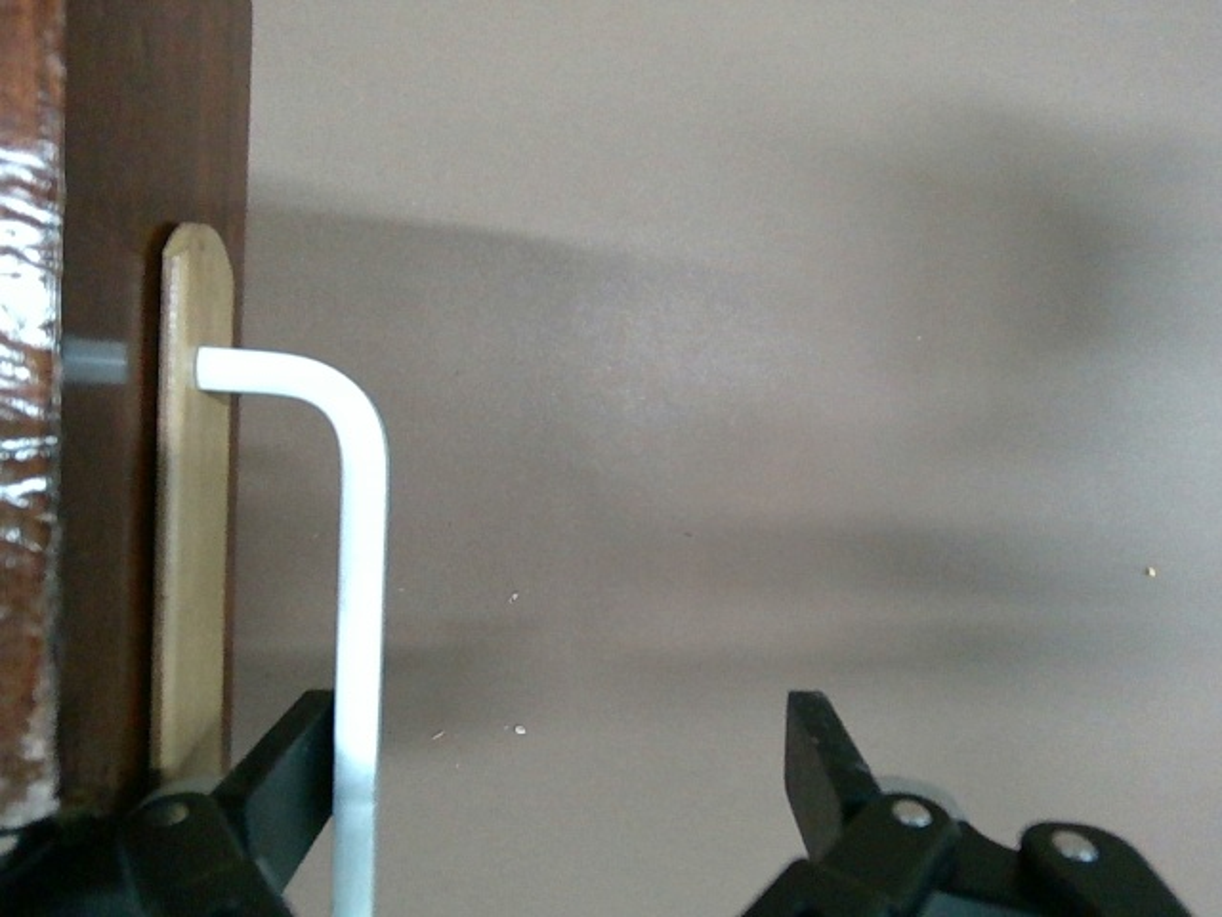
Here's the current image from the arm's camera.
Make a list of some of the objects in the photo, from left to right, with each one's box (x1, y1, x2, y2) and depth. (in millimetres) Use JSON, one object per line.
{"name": "dark brown wooden box", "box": [0, 0, 252, 827], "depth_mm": 104}
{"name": "wooden popsicle stick", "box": [151, 224, 233, 783], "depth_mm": 131}
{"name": "white metal handle", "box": [195, 346, 388, 917], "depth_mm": 122}

